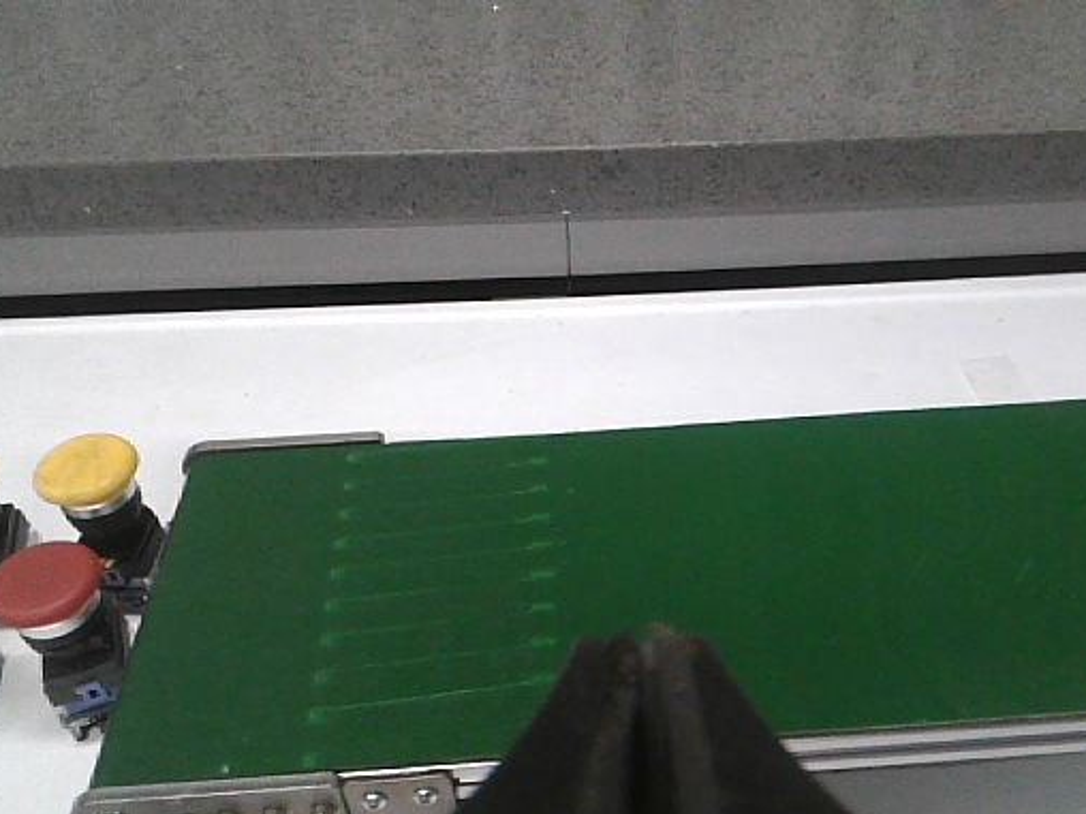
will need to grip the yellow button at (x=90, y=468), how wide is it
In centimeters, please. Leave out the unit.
3.6
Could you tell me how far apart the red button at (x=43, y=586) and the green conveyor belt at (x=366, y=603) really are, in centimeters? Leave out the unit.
11.1
